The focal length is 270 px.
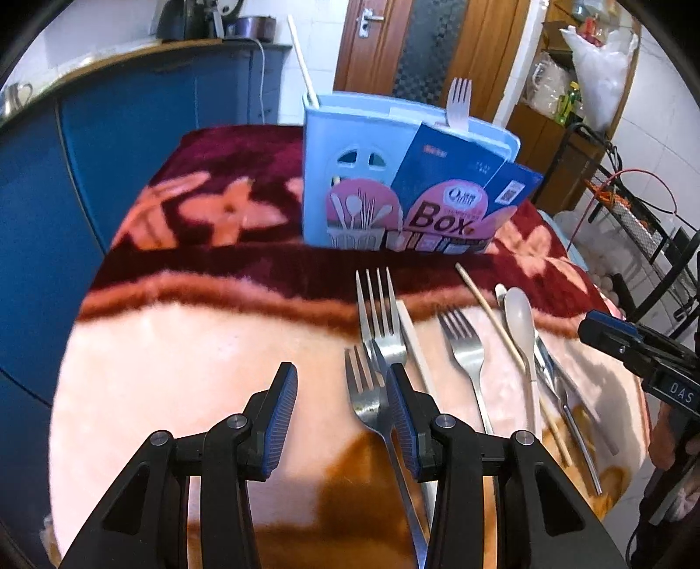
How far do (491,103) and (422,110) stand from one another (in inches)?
54.78

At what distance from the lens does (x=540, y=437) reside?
0.124m

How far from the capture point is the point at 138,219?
0.203m

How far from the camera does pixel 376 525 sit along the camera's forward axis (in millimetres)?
96

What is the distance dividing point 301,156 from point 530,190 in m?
0.265

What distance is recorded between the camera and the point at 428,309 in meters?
0.183

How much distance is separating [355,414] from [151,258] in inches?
7.39

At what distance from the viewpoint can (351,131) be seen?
0.135m

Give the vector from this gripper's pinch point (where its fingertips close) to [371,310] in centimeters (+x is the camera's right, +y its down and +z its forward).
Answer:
(1.8, -2.8, 4.1)

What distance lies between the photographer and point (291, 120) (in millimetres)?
1272

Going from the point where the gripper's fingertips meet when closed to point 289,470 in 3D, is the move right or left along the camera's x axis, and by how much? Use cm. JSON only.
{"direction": "left", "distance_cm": 2.6}

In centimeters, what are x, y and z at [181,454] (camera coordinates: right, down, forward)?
(-5.2, 5.0, 6.4)

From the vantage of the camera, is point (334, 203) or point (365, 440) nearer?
point (365, 440)

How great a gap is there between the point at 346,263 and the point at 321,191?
0.055 metres

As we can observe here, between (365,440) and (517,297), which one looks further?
(517,297)

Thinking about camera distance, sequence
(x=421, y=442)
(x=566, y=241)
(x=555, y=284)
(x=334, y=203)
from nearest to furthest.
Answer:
(x=421, y=442)
(x=334, y=203)
(x=555, y=284)
(x=566, y=241)

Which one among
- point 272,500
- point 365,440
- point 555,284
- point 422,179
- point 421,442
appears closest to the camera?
point 421,442

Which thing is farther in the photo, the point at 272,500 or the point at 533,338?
the point at 533,338

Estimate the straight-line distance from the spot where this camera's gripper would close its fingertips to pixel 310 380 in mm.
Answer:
22

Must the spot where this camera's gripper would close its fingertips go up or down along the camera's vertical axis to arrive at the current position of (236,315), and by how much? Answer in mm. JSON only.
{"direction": "up", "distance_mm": 25}

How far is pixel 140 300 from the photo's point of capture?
0.490ft

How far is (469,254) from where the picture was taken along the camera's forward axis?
233 mm

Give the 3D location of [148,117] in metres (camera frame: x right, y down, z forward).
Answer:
(-0.488, -0.455, 0.423)

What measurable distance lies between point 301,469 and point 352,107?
238 millimetres

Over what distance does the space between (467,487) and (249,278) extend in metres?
0.169

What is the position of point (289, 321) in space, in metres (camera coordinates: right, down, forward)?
(-0.033, 0.013, 0.159)

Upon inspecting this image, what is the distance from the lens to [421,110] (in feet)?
0.572
